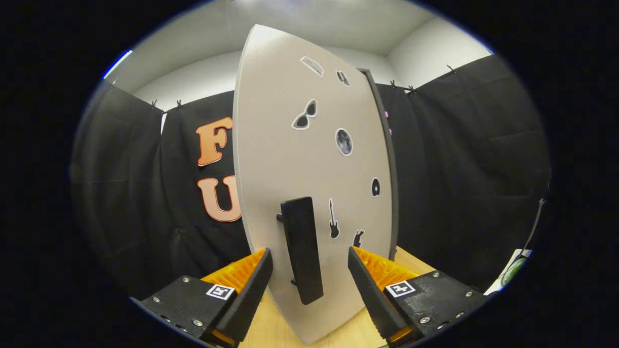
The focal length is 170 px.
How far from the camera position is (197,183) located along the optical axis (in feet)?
2.730

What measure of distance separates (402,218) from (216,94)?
1602mm

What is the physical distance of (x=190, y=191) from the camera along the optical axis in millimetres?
820

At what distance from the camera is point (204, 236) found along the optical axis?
80.8cm

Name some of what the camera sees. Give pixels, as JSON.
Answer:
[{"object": "shoe cabinet door", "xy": [296, 160]}, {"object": "black bar handle", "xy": [302, 248]}, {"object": "cable", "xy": [539, 211]}]

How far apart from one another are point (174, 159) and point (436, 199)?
5.840 ft

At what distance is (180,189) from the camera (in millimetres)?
804

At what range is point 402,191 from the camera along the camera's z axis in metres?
0.939

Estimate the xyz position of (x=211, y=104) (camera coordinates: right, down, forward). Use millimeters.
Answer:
(-658, -549, 894)

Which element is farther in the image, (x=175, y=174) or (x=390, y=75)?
(x=390, y=75)

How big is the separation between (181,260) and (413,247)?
1.597 m

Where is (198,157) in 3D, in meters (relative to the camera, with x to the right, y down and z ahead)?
(-0.671, -0.122, 0.847)

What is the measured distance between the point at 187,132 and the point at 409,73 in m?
2.104

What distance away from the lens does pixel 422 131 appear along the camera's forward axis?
0.957 m

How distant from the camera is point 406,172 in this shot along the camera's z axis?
94.4 cm

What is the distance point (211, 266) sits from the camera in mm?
764

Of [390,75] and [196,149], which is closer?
[196,149]
